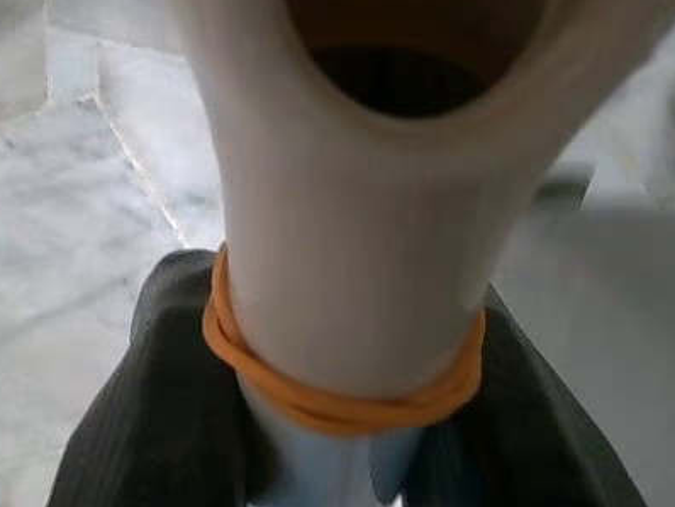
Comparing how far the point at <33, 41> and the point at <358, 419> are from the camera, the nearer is the point at <358, 419>.
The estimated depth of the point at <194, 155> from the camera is 63 cm.
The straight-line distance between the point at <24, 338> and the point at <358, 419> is 69 cm.
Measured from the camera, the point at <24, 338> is 67 cm away.
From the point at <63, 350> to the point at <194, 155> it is 24 cm.
